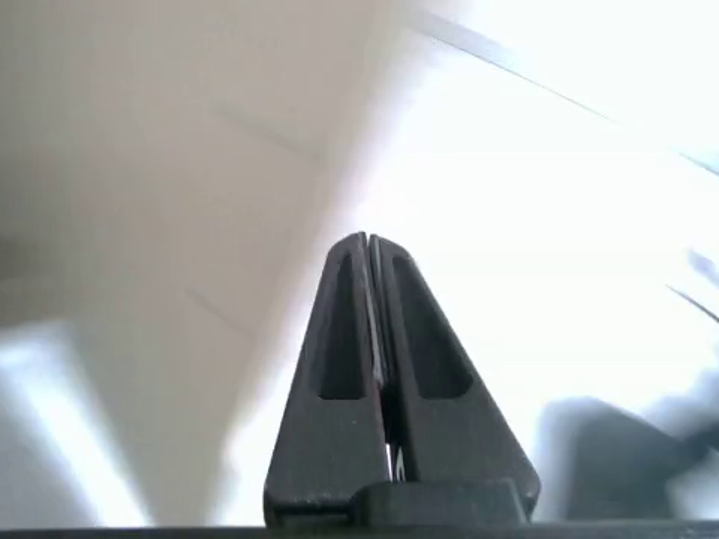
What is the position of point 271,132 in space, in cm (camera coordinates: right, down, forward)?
(-6.6, -10.2, 35.7)

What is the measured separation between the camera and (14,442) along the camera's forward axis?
2.034 ft

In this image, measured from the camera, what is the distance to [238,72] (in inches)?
13.16

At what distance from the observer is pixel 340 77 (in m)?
0.32

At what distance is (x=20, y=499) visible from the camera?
586 millimetres

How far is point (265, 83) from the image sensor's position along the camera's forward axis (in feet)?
1.10

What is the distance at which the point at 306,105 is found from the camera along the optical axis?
1.108 ft

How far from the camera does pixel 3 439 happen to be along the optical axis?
61.7 cm

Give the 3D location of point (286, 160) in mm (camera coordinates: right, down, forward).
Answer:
(-56, -83, 367)

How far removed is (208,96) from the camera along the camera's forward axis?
13.84 inches

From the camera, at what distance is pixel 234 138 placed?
36.8 cm

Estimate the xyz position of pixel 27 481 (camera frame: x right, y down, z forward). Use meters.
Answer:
(-0.433, 0.277, 0.600)
